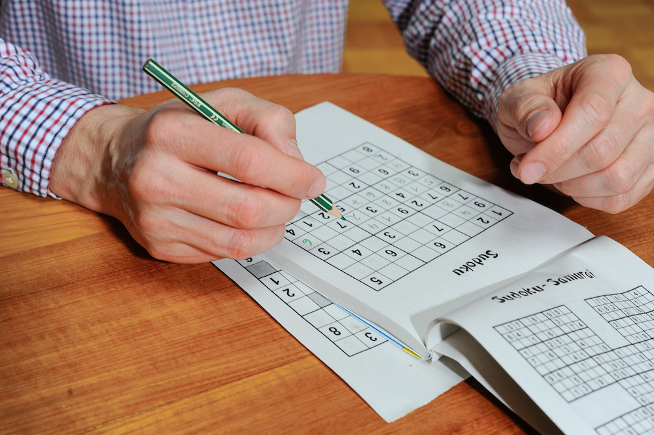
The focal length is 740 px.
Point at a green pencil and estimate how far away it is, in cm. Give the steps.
Position in the image: (213, 116)
Endpoints: (146, 63), (344, 218)
Size in pixels = sqrt((344 - 146)^2 + (218 - 63)^2) = 251 px
Physical size: about 12.5 cm
Depth = focal length * physical size / size in pixels = 740 * 12.5 / 251 = 36.9 cm
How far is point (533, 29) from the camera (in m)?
0.566
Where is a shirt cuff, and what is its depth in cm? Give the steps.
Position in the image: (516, 75)
Endpoints: (482, 113), (547, 53)
Size in pixels = sqrt((547 - 482)^2 + (113 - 53)^2) = 88 px
Physical size: about 6.4 cm
Depth = focal length * physical size / size in pixels = 740 * 6.4 / 88 = 53.8 cm
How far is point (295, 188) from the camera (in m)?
0.368
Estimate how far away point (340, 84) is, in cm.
58.6
